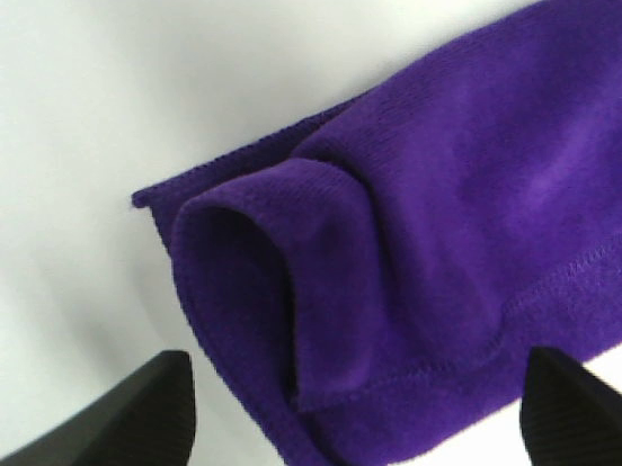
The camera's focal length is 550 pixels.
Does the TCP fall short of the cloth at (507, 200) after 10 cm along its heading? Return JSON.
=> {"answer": false}
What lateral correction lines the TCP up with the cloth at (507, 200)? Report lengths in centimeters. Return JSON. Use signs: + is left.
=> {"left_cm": -5.2}
